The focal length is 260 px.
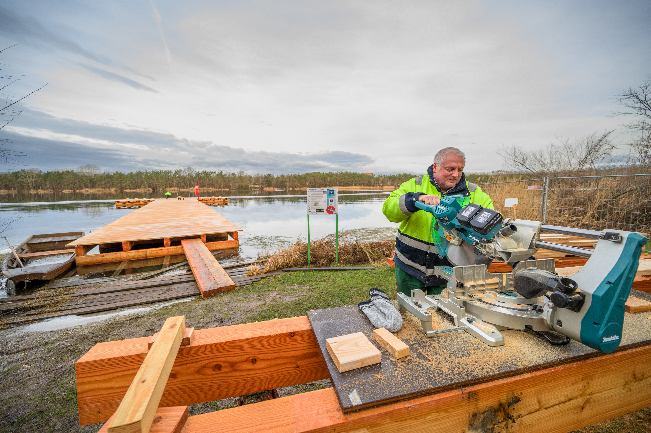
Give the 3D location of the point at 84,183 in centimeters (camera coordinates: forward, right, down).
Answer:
(4594, -4314, -583)

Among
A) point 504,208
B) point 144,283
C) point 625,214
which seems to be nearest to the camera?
point 144,283

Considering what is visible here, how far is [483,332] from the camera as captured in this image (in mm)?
1084

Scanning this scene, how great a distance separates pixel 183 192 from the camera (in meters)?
53.7

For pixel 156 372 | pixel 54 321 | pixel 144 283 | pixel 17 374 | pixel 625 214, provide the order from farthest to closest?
pixel 625 214 > pixel 144 283 > pixel 54 321 > pixel 17 374 > pixel 156 372

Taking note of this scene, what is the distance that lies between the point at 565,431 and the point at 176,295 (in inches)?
193

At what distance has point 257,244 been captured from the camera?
29.4 ft

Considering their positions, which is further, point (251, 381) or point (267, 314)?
point (267, 314)

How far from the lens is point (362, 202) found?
21.9 meters

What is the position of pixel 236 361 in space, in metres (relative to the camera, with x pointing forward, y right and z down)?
(1.15, -0.40, 0.65)

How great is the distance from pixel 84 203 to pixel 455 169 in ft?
104

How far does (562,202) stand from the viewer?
7340mm

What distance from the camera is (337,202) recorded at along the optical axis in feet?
20.5

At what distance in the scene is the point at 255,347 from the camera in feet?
3.79

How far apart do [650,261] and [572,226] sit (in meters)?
6.15

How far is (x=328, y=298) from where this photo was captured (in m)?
4.24

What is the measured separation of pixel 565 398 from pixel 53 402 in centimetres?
350

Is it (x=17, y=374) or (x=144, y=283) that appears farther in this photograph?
(x=144, y=283)

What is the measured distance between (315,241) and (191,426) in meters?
6.35

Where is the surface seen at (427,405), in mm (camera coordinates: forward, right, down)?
(799, 319, 588)

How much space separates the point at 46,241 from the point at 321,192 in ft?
32.4

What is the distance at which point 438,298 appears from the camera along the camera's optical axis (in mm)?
1375

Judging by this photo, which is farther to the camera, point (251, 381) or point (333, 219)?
point (333, 219)
